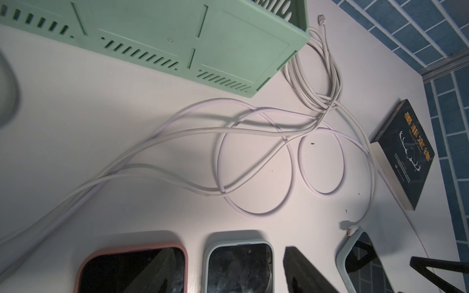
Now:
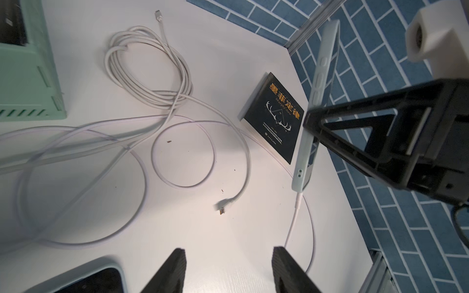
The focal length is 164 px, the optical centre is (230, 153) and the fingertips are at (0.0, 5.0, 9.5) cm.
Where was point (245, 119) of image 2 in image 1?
[379, 143]
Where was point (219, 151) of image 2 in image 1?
[349, 168]
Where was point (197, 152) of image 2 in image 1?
[331, 163]
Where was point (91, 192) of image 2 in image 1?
[257, 169]
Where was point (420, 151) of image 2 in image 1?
out of view
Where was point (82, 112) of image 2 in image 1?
[259, 96]
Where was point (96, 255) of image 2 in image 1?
[254, 226]
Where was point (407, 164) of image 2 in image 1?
out of view
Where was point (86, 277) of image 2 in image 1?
[252, 243]
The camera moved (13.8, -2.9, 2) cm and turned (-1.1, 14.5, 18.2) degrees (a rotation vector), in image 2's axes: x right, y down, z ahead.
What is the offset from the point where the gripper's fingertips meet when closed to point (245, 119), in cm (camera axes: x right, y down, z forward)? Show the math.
Same point in image 1: (379, 143)
Lens distortion: small
Corrected for the turn = (379, 143) rotated by (1.1, -14.5, -18.2) degrees = (308, 109)
Shift in x = 308 − 245 = 63 px
Pixels from centre = 308 − 230 = 78 px
Depth = (focal length × move right − pixels from centre × move ahead) / shift = (164 × 13.8 − 78 × 2) / 63 = (2263.2 − 156) / 63 = 2107.2 / 63 = 33.4 cm
Right of the camera ≈ 3.2 cm
Down from the camera ≈ -6.6 cm
From the fingertips = (right, down, depth) − fingertips = (3.2, -6.6, 33.4) − (0.0, 5.0, 9.5) = (3.2, -11.6, 23.9) cm
If I closed now, would that point be between the fingertips? no
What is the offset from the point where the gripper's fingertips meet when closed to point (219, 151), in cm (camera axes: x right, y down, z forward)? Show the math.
Same point in image 1: (349, 168)
Lens distortion: small
Corrected for the turn = (349, 168) rotated by (1.1, -14.5, -18.2) degrees = (294, 136)
Shift in x = 294 − 219 = 75 px
Pixels from centre = 294 − 230 = 64 px
Depth = (focal length × move right − pixels from centre × move ahead) / shift = (164 × 13.8 − 64 × 2) / 75 = (2263.2 − 128) / 75 = 2135.2 / 75 = 28.5 cm
Right of the camera = (x − centre x) × depth / focal length = (219 − 230) × 28.5 / 164 = -1.9 cm
Down from the camera = (y − centre y) × depth / focal length = (151 − 153) × 28.5 / 164 = -0.3 cm
From the fingertips = (right, down, depth) − fingertips = (-1.9, -0.3, 28.5) − (0.0, 5.0, 9.5) = (-1.9, -5.3, 19.0) cm
If I closed now, would that point be between the fingertips? no
